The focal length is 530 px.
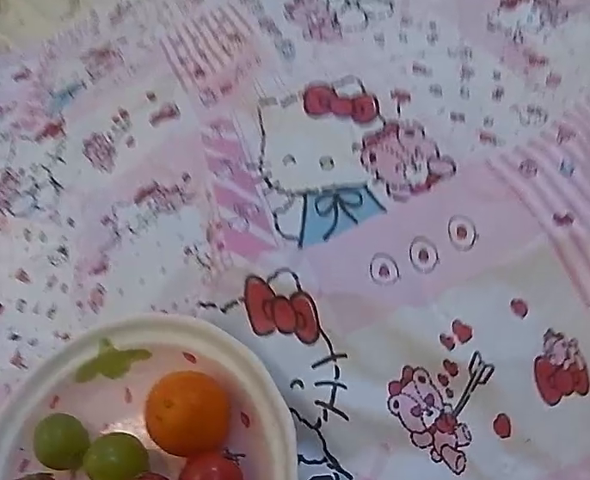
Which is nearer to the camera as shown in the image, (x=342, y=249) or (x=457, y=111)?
(x=342, y=249)

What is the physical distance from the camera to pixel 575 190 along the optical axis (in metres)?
0.238

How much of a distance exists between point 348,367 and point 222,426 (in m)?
0.066

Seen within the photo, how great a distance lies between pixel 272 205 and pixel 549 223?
0.157 metres

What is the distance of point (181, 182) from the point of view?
36.1cm

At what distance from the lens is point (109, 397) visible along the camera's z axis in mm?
283

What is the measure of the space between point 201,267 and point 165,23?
34.3 cm

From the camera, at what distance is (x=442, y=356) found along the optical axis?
22.6cm

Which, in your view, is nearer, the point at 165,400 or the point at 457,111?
the point at 165,400

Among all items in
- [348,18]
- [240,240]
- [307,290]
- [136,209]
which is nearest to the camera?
[307,290]

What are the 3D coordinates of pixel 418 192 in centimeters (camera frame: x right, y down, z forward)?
(6.7, -2.7, 27.9)

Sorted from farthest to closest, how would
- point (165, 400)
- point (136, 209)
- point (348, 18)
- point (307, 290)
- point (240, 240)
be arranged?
point (348, 18) → point (136, 209) → point (240, 240) → point (307, 290) → point (165, 400)

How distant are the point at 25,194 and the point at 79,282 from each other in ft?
0.503

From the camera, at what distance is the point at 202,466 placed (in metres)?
0.220

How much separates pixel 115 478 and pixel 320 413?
4.25 inches

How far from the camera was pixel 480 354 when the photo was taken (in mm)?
219

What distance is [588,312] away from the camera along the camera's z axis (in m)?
0.208

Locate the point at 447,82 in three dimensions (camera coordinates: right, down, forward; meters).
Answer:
(0.102, -0.102, 0.322)

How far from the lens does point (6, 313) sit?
0.340m

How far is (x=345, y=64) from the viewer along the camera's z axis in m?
0.368

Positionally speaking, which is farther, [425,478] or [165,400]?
[165,400]

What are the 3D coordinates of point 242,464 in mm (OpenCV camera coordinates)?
(-22, 103, 230)

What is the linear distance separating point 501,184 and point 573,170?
0.133 ft
